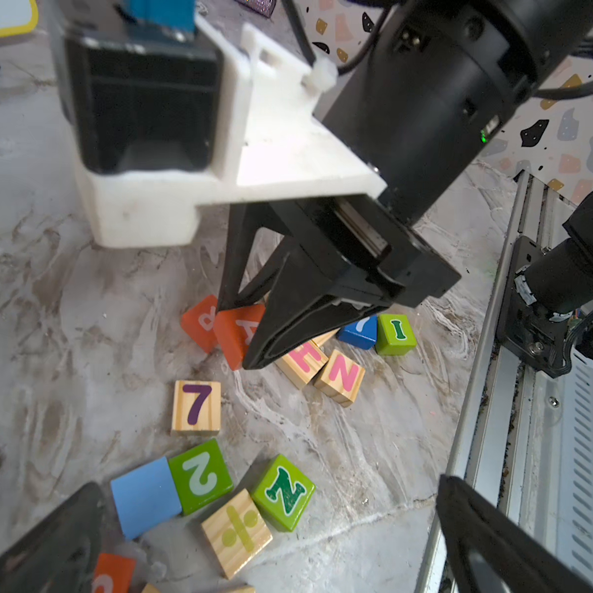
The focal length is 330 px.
the glared wood block at pixel (196,406) left or right of hand - Left
fingers to the glared wood block at pixel (196,406) forward along the approach axis - 9.9 cm
